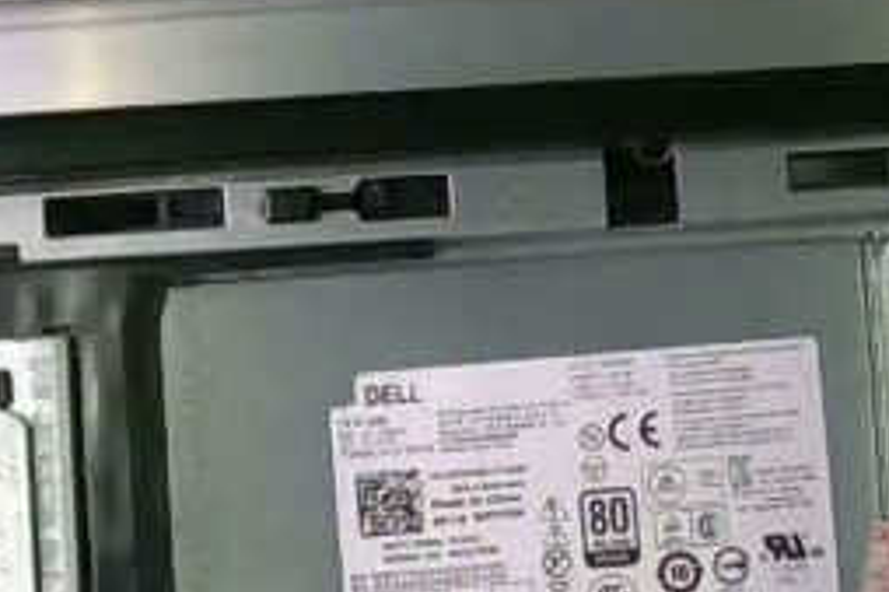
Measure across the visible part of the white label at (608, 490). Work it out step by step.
Physical size: about 7.7 cm
Edge pixels: (337, 513), (829, 473)
Size in pixels = sqrt((829 - 337)^2 + (513 - 473)^2) = 494 px
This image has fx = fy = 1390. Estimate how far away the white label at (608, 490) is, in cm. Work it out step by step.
Distance = focal length * physical size / size in pixels = 1390 * 7.7 / 494 = 21.7 cm
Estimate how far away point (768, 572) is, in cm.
21.6
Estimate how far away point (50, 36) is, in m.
0.372
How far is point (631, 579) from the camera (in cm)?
21.5
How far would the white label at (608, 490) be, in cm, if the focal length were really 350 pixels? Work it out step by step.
Distance = focal length * physical size / size in pixels = 350 * 7.7 / 494 = 5.5 cm
